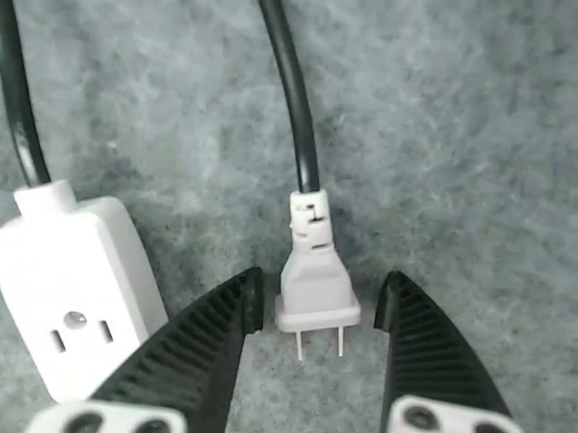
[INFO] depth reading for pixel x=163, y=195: 12 cm
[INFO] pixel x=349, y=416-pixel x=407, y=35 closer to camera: pixel x=407, y=35
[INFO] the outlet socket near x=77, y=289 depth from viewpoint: 10 cm
